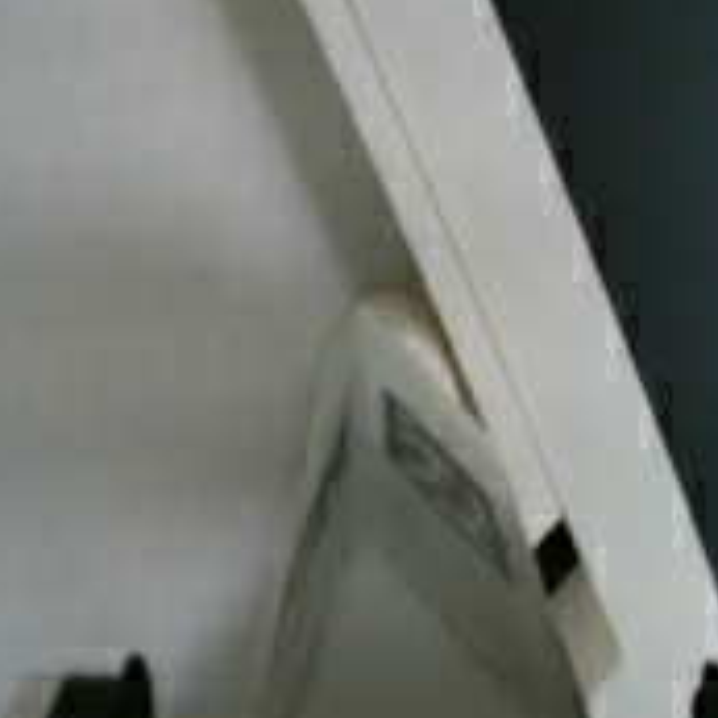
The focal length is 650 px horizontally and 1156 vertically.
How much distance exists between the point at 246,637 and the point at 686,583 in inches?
3.69

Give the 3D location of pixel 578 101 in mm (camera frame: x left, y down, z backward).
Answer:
(-49, -32, -146)

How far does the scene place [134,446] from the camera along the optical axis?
0.15 m

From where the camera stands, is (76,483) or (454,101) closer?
(454,101)

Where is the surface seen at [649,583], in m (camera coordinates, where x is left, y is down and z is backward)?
(-0.058, 0.025, -0.128)

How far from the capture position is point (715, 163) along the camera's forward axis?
14.8 cm

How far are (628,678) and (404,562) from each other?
0.279ft

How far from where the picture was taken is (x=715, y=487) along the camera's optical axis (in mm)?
157

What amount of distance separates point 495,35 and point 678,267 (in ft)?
0.21

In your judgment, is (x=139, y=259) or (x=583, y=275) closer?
(x=583, y=275)

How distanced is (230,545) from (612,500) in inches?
3.20

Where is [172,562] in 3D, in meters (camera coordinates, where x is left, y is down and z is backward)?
(0.042, 0.026, -0.148)

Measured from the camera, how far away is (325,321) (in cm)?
14.2

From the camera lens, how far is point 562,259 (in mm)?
119

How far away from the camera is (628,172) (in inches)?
5.83

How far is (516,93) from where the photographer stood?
0.12 meters

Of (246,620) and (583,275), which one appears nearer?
(583,275)

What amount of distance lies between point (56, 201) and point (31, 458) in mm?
33

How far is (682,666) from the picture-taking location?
131mm

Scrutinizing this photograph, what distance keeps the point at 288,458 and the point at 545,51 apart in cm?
7.6

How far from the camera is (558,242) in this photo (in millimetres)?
119
